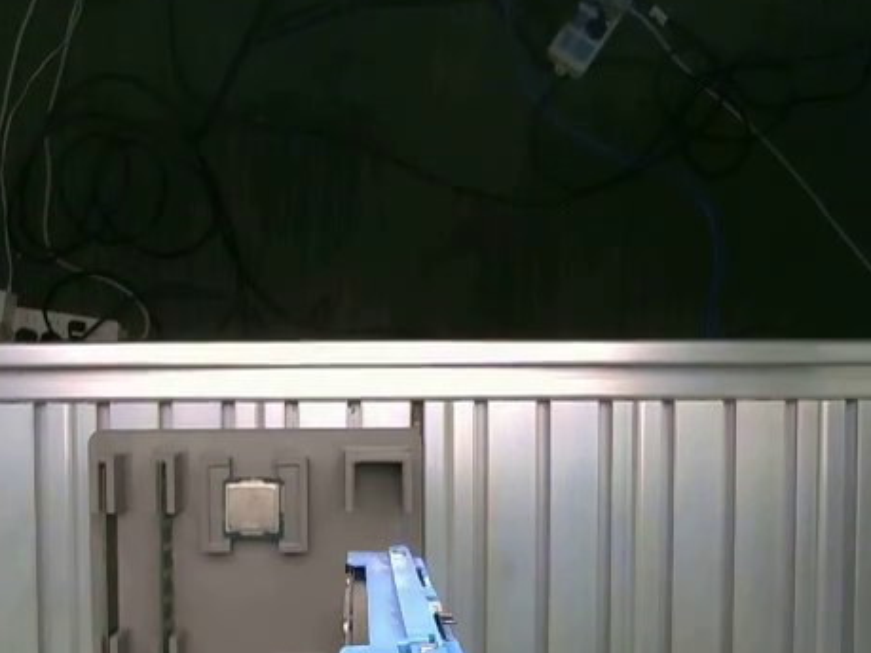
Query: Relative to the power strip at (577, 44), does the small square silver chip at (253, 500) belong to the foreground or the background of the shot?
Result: The foreground.
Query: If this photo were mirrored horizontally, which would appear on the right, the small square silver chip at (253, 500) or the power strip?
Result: The small square silver chip.
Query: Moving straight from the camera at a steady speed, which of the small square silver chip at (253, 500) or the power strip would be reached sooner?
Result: The small square silver chip.
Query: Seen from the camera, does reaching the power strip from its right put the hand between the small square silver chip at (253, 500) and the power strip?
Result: No.
